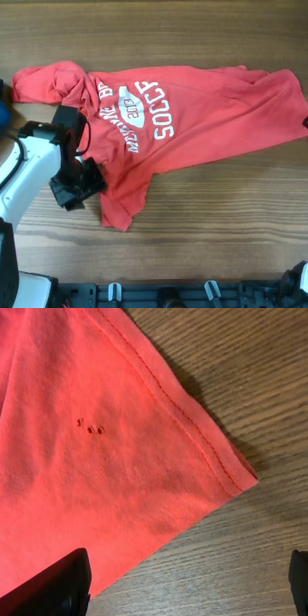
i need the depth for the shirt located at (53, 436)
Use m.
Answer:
0.17
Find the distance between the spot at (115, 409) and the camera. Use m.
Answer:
0.15
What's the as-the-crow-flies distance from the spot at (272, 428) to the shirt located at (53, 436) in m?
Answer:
0.12
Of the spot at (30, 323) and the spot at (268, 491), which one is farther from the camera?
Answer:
spot at (30, 323)
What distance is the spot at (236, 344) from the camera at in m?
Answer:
0.12
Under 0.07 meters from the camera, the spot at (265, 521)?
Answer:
no
